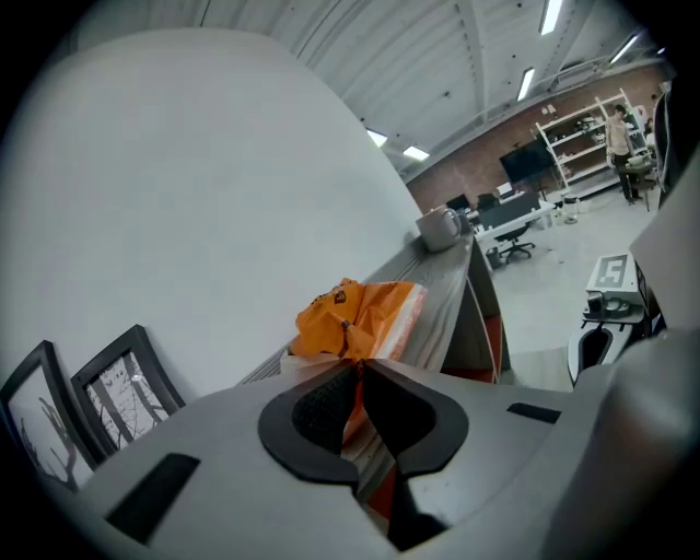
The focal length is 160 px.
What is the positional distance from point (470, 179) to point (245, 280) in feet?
16.453

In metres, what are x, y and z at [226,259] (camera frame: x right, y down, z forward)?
(-0.134, -0.020, 0.149)

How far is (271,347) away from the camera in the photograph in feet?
0.512

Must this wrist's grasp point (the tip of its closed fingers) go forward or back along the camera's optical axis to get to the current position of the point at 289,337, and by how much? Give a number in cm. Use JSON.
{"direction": "forward", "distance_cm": 6.0}

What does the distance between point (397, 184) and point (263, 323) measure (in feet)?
1.675

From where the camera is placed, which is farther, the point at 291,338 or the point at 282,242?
the point at 282,242

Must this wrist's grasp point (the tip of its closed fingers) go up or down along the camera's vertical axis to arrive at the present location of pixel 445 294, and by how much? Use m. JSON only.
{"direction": "up", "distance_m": 0.035}

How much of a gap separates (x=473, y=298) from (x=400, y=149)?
153.84 inches

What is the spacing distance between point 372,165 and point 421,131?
3488 millimetres

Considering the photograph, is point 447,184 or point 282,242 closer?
point 282,242

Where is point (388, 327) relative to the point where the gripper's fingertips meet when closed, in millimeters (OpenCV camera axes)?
(18, -17, 11)

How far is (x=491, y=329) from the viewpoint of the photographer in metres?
0.383

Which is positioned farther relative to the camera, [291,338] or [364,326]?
[291,338]

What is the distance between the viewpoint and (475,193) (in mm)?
3341

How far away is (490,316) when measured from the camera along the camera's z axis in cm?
42.5

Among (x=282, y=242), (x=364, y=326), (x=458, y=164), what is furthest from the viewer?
(x=458, y=164)

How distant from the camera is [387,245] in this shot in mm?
332

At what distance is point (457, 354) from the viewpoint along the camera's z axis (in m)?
0.280

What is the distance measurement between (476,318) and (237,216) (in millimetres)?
368

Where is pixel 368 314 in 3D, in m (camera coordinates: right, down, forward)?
(0.011, 0.028, 0.127)

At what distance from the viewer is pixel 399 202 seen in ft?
1.400

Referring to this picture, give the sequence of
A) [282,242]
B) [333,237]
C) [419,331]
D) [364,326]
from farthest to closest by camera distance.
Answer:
[333,237] → [282,242] → [419,331] → [364,326]

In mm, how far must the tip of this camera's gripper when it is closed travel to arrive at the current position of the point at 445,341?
73

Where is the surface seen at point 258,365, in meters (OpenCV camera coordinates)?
(-0.096, 0.088, 0.142)

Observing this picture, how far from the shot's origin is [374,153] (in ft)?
1.427

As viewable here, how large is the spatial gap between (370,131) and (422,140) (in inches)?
89.85

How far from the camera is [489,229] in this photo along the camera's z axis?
1.737 m
